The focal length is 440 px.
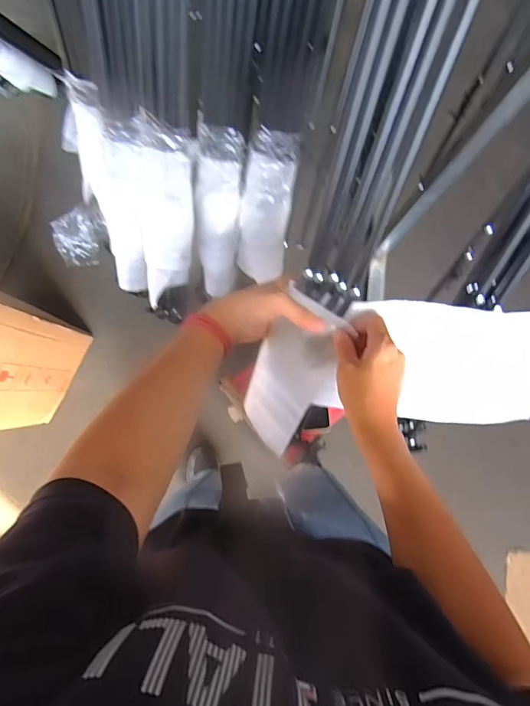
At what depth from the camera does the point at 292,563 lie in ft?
0.999

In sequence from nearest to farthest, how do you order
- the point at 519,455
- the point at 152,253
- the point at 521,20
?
the point at 152,253, the point at 521,20, the point at 519,455

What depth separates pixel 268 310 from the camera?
42.6cm

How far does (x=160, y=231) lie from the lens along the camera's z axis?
0.544 m

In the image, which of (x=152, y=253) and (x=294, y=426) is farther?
(x=152, y=253)

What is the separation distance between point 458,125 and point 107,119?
2.245 ft

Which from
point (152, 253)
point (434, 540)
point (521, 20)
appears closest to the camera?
point (434, 540)

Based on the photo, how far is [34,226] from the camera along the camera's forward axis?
1320 millimetres

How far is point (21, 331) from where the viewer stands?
2.939 feet

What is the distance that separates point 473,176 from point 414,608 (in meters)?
1.091

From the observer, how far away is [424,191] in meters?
0.969

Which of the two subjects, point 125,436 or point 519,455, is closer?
point 125,436

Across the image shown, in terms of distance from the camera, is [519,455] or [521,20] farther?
[519,455]

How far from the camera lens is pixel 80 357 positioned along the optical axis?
124.8cm

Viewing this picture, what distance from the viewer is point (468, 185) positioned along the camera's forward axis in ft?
3.600

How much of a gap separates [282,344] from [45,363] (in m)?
0.828

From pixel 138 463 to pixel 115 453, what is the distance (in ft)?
0.059

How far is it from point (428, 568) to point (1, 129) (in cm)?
170.7

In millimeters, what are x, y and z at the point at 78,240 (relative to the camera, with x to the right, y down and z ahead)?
(-569, -345, 1329)

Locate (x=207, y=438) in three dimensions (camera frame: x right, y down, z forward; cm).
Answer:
(-16.3, 24.4, 124.5)

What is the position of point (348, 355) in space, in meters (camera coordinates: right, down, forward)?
(0.077, 0.002, 0.398)

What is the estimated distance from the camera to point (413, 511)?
34.9 centimetres

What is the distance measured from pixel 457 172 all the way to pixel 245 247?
22.10 inches
